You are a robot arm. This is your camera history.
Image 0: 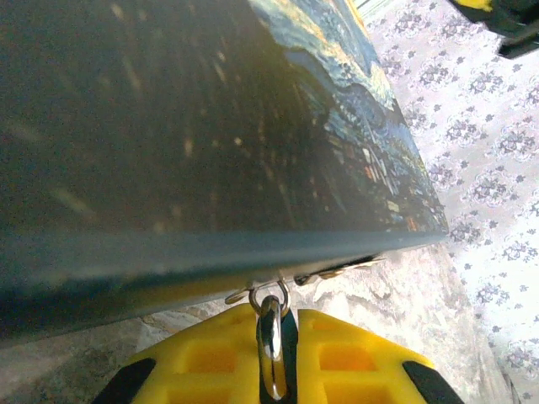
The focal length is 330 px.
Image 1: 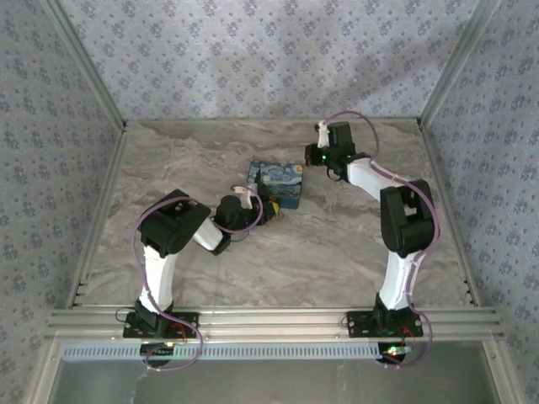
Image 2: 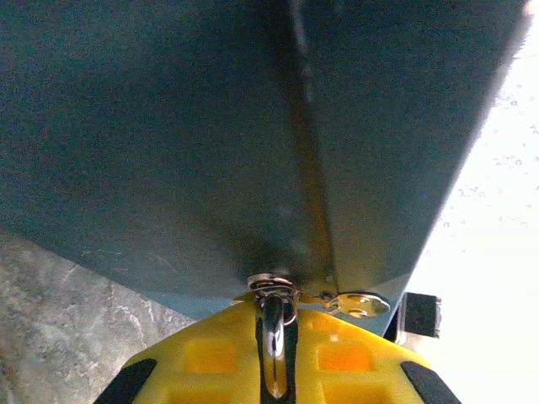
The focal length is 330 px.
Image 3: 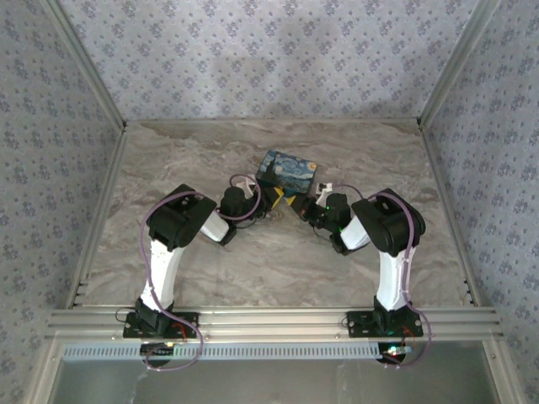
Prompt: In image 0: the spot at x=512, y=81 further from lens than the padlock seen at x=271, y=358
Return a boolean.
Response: True

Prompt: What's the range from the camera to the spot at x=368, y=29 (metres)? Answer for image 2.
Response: 0.033 meters

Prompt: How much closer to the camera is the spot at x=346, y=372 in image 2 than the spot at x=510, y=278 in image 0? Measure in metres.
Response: 0.478 meters

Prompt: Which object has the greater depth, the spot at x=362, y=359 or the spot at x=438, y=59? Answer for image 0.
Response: The spot at x=438, y=59

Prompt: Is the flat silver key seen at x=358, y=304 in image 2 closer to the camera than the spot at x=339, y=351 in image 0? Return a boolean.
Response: False

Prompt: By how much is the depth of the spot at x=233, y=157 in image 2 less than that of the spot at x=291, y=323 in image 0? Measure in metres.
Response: 0.028 meters

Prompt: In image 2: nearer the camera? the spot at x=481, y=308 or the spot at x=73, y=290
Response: The spot at x=73, y=290

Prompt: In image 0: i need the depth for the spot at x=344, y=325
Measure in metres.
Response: 0.078 meters

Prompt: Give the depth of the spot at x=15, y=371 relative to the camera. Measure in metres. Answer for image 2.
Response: 0.073 meters

